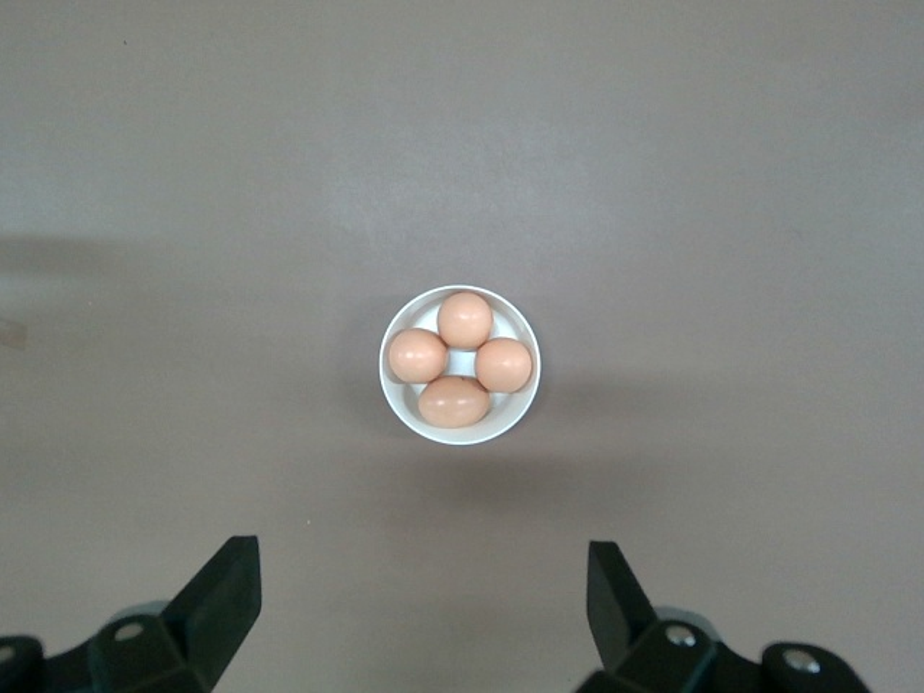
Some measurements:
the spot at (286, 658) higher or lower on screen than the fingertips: lower
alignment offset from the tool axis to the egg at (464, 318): 1.2 centimeters to the right; 5.3 centimeters up
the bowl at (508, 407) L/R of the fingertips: right
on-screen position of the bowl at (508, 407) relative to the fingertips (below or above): above
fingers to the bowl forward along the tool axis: 26.4 centimeters
